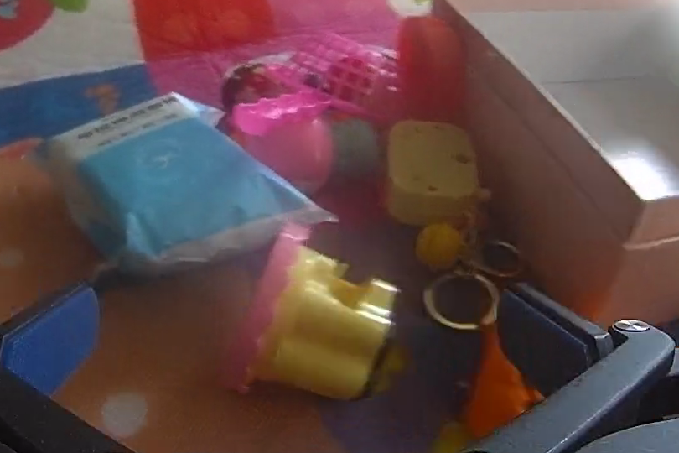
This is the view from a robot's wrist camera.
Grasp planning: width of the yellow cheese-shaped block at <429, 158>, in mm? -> About 39mm.
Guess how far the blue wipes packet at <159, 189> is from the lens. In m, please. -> I'd say 0.218m.
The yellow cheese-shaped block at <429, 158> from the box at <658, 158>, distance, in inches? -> ~6.0in
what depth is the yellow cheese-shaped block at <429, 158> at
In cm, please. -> Close to 26.5cm.
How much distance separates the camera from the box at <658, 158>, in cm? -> Approximately 30.9cm.
